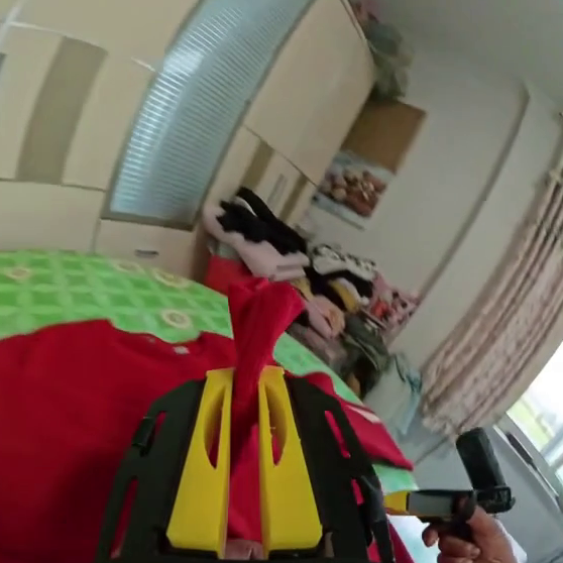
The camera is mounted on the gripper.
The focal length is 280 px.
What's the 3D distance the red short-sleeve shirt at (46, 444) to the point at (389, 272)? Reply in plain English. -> Looks like 228.4 cm.
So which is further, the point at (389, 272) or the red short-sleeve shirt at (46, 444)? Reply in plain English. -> The point at (389, 272) is more distant.
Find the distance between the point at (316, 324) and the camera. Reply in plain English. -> Roughly 172.9 cm from the viewpoint.
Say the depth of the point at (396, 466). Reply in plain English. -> About 54.4 cm from the camera.
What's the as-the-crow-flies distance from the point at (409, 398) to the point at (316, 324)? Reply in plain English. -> approx 79.8 cm
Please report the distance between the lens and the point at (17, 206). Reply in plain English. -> I'd estimate 62.8 cm.
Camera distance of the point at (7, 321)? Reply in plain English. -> Approximately 32.6 cm.
